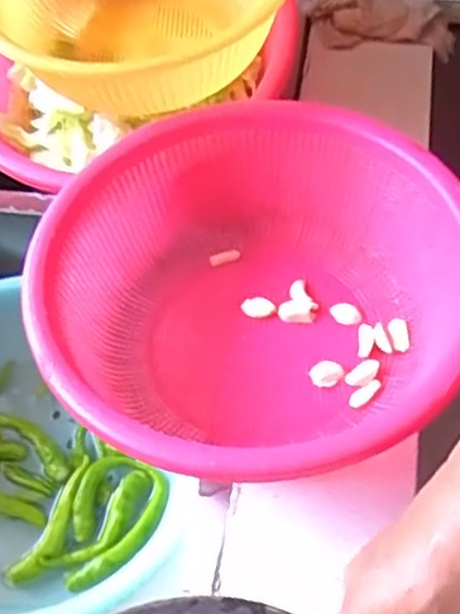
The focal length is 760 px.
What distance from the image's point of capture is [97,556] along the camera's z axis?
0.670 meters

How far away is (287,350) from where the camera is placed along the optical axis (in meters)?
0.608

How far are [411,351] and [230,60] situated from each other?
265 millimetres

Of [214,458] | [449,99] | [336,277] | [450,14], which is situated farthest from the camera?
[449,99]

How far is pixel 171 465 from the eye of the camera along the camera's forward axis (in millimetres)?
445

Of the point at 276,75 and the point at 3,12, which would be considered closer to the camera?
the point at 3,12

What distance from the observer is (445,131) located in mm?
1028

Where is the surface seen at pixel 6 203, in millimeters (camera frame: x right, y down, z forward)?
(-210, -97, 725)

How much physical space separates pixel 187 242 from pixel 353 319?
0.158 meters

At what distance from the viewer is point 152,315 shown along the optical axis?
626mm

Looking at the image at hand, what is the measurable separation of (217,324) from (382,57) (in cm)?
38.2

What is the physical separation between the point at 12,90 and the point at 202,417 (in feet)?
1.276

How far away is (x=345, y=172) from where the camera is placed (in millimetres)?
624

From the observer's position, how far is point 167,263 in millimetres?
654

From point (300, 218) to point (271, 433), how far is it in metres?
0.200

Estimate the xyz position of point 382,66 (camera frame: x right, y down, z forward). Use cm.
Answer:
(16.3, -25.6, 83.6)

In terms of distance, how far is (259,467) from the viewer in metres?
0.436

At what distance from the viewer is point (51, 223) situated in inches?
21.88

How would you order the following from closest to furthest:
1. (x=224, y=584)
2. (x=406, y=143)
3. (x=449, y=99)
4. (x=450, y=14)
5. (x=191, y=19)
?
(x=224, y=584)
(x=406, y=143)
(x=191, y=19)
(x=450, y=14)
(x=449, y=99)

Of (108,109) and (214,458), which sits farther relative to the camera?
(108,109)

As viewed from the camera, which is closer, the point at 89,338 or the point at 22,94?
the point at 89,338

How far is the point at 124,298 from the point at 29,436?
213 millimetres

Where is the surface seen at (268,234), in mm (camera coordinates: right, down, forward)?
(34, -62, 670)
